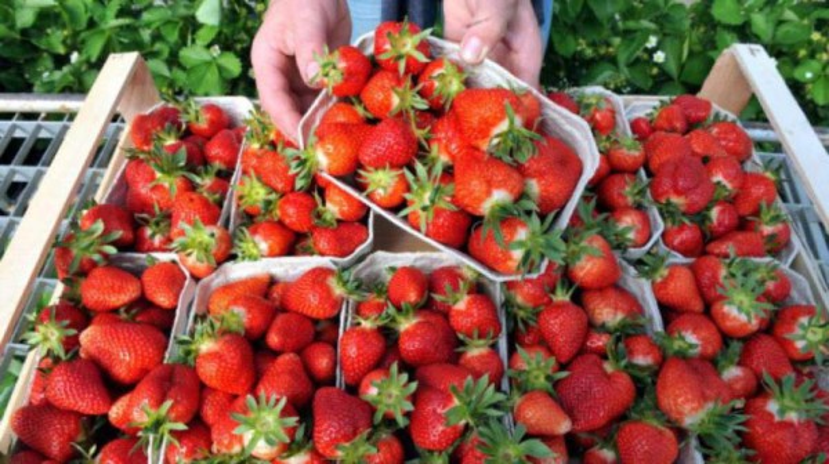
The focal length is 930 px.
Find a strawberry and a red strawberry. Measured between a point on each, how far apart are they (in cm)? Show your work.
Strawberry: pixel (451, 413), depth ≈ 46.5 cm
Red strawberry: pixel (123, 350), depth ≈ 51.8 cm
Gap in the image plane ≈ 18.3 cm
Depth gap = 51.8 - 46.5 = 5.3 cm
Distance = √(gap in the image plane² + depth gap²) = √(18.3² + 5.3²) = 19.1 cm
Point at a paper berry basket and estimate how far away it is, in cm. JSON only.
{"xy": [477, 78], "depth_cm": 51.4}
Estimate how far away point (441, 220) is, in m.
0.48
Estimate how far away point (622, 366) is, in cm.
51.5
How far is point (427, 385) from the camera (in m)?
0.49
